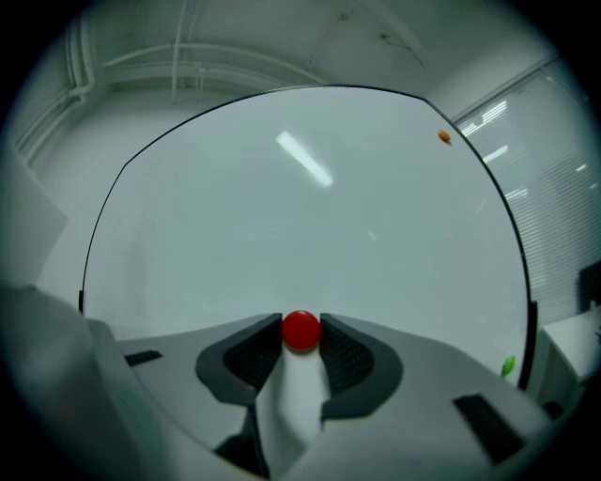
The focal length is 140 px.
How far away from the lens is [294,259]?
0.119 metres

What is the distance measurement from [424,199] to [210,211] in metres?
0.245

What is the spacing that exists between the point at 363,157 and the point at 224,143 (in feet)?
0.723

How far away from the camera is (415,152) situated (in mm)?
150

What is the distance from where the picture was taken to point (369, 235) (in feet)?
0.391

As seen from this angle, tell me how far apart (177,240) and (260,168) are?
0.136m

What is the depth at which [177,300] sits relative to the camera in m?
0.116

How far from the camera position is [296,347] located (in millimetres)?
99

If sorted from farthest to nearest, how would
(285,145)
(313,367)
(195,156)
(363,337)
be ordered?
(195,156) > (285,145) > (313,367) > (363,337)

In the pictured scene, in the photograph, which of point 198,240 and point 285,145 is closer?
point 198,240

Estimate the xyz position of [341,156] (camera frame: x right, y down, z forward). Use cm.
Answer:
(4.9, -10.3, 15.4)

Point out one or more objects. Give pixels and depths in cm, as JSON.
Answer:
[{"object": "whiteboard", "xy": [282, 215], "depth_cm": 13.4}]

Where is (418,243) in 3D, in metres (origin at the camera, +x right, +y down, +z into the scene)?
(0.111, 0.002, 0.111)

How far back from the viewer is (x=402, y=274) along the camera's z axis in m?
0.105

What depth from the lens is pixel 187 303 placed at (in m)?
0.114

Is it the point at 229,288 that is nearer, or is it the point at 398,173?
the point at 229,288

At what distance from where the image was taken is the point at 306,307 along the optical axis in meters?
0.105
